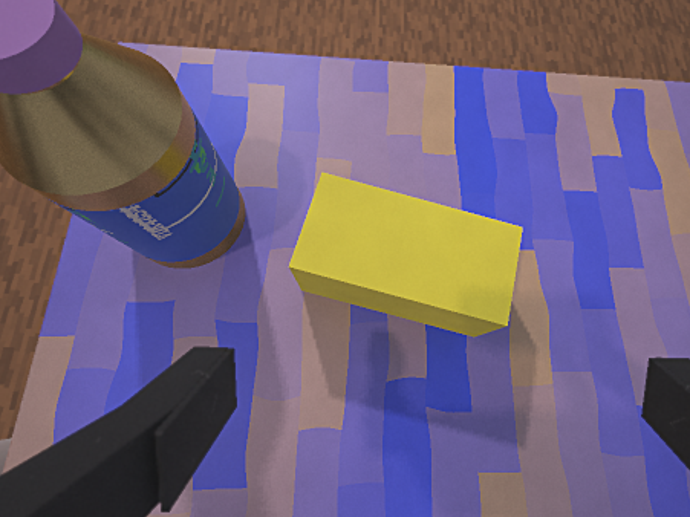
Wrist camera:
**Work out how far the bottle at (x=89, y=121) is from the camera's viewpoint. Roughly is fine.**
0.14 metres

**Roughly how far is the bottle at (x=89, y=121) from the block at (x=407, y=257) in the actual scene? Roughly is fine.**
0.13 metres

**Which has the larger distance to the camera, the spot at pixel (x=216, y=254) or the block at (x=407, y=257)?**
the spot at pixel (x=216, y=254)

**Is the spot at pixel (x=380, y=432) in excess of 0.1 metres from the lens? (yes/no)**
yes

